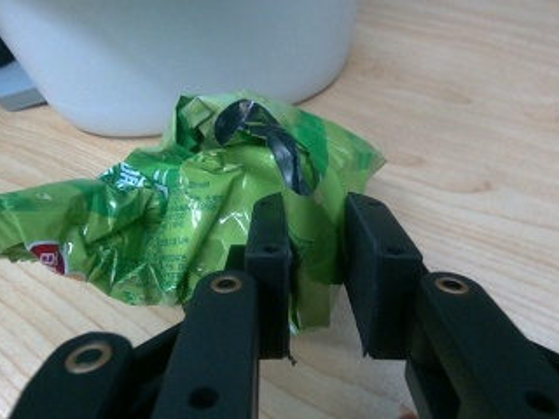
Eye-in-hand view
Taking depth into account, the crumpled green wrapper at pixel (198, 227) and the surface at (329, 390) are 76 mm apart.
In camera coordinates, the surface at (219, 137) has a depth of 108 mm.
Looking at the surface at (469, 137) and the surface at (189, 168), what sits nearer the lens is the surface at (189, 168).
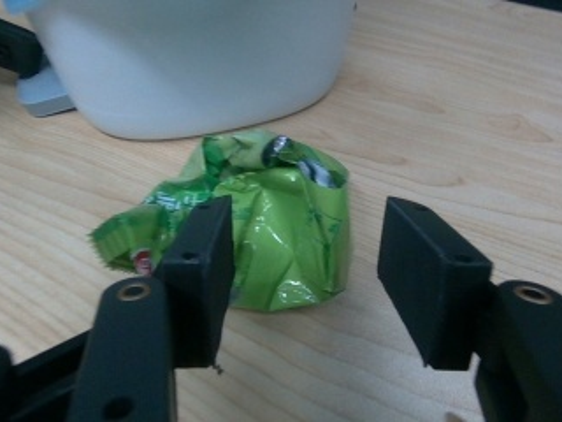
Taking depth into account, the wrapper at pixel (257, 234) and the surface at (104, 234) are 49 mm apart.
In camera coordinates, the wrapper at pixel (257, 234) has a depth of 132 mm.
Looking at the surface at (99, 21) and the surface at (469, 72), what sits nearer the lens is the surface at (99, 21).
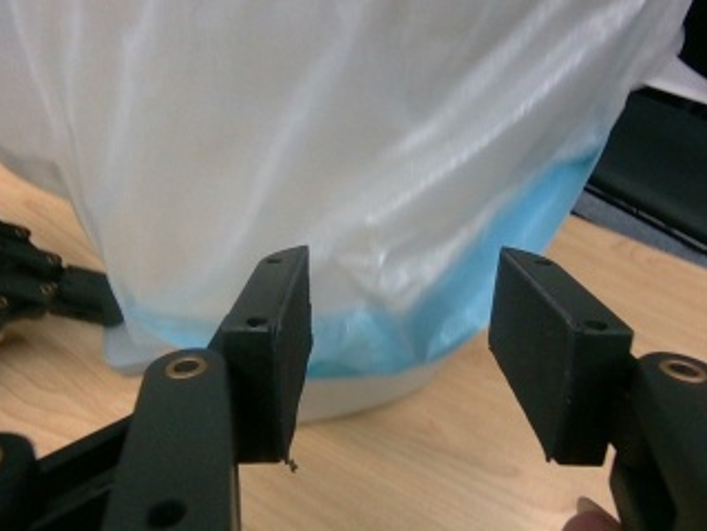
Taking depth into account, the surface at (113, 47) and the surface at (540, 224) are 136 mm apart.
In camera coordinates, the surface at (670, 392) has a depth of 63 mm.
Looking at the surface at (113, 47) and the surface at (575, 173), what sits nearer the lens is the surface at (113, 47).
